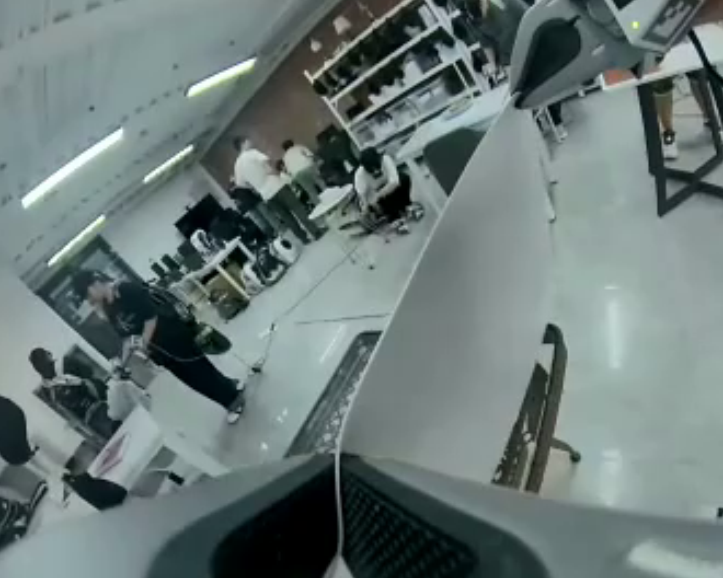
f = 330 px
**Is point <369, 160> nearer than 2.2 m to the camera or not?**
no

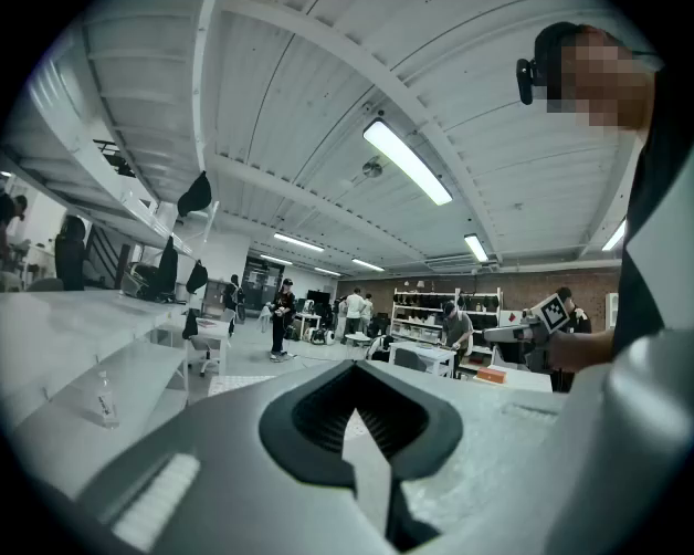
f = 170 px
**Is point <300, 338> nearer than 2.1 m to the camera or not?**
no

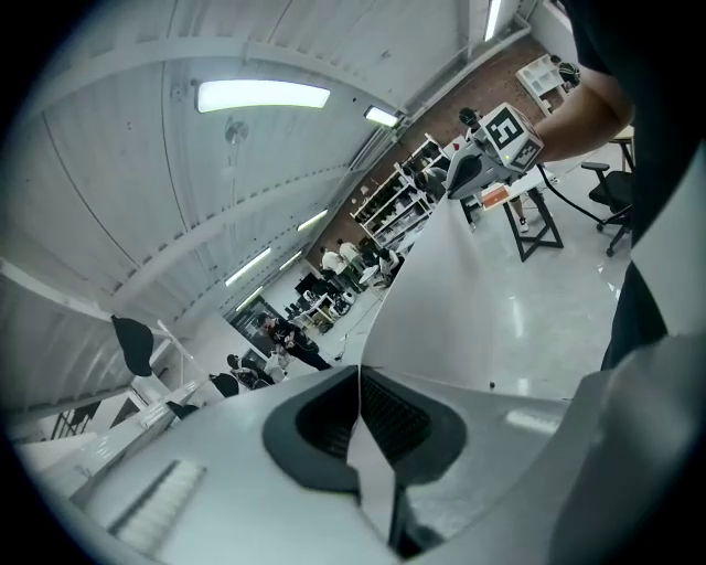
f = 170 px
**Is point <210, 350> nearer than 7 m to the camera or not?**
yes

